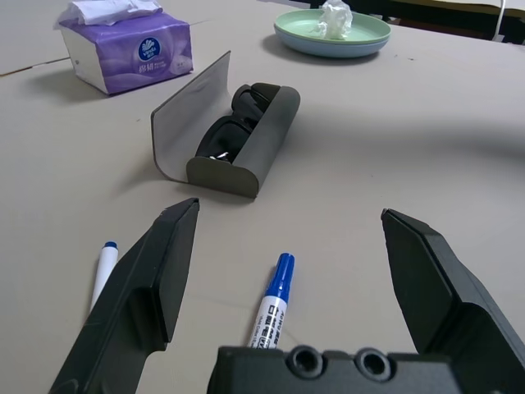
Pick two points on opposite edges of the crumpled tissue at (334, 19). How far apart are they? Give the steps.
Real size ≈ 5.1 cm
Endpoints: (321, 17), (350, 23)
Apparent size = √((350 − 321)² + (23 − 17)²) = 30 px
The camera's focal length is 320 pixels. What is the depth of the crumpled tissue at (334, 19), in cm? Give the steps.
Distance = focal length × real size / apparent size = 320 × 5.1 / 30 = 54.4 cm
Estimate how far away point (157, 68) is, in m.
0.392
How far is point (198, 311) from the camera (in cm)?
18.3
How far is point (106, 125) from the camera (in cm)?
32.6
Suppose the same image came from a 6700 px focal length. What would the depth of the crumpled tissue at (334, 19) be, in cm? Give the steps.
Distance = focal length × real size / apparent size = 6700 × 5.1 / 30 = 1139.0 cm
